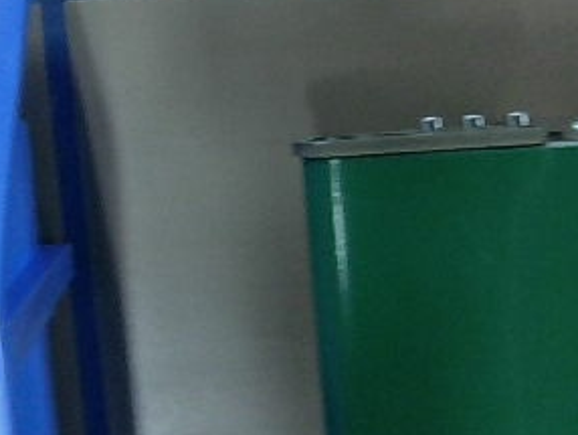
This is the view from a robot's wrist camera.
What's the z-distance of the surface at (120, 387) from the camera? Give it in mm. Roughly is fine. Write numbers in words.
Three hundred ninety-three millimetres.

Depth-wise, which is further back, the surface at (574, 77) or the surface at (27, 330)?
The surface at (574, 77).

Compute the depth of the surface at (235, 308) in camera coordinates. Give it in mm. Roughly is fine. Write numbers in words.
Three hundred ninety-one millimetres.

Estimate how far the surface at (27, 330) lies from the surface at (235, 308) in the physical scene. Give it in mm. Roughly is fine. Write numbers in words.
One hundred twenty-four millimetres.

